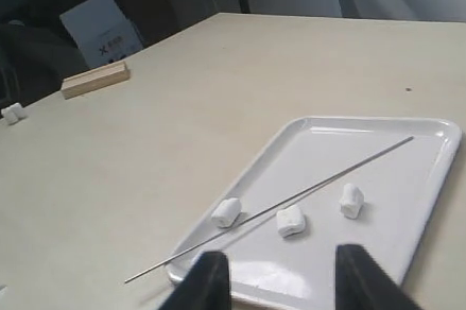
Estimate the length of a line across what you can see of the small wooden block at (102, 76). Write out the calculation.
Real size ≈ 11.4 cm
Edges: (61, 90), (127, 69)
Size in pixels = sqrt((127 - 61)^2 + (90 - 69)^2) = 69 px
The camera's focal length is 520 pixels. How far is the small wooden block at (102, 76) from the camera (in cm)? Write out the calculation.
Distance from the camera = focal length * real size / size in pixels = 520 * 11.4 / 69 = 85.9 cm
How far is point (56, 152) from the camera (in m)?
0.708
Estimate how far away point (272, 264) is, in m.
0.411
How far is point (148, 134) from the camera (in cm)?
68.2
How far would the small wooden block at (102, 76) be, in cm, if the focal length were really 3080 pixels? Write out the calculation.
Distance from the camera = focal length * real size / size in pixels = 3080 * 11.4 / 69 = 508.9 cm
